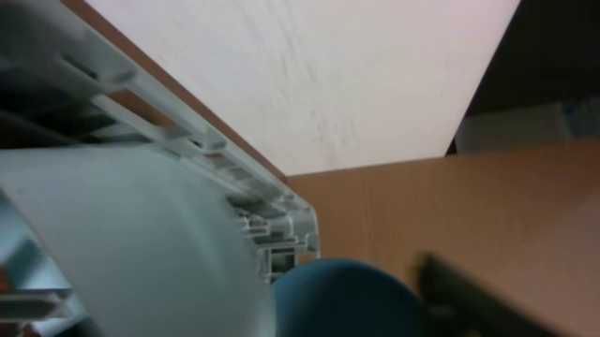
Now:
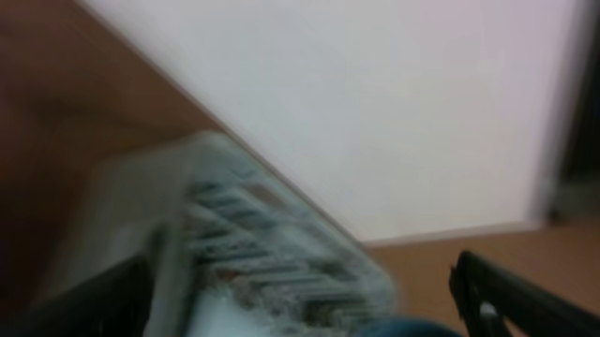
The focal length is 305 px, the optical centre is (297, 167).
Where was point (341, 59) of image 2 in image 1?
out of view
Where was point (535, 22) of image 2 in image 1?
out of view
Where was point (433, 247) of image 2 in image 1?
[352, 179]
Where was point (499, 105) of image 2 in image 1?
[448, 16]
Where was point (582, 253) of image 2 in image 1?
[478, 181]
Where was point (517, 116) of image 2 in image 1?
[462, 34]
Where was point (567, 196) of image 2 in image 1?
[478, 129]
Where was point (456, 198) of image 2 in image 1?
[380, 129]
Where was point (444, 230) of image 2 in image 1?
[364, 162]
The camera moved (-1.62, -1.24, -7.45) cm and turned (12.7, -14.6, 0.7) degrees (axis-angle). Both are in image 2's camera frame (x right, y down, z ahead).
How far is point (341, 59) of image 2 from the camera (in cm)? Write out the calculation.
Same point in image 1: out of view, so can't triangulate
Estimated depth ~ 28.7 cm
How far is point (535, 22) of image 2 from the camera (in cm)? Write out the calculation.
Same point in image 1: out of view, so can't triangulate
Estimated depth ~ 24.9 cm
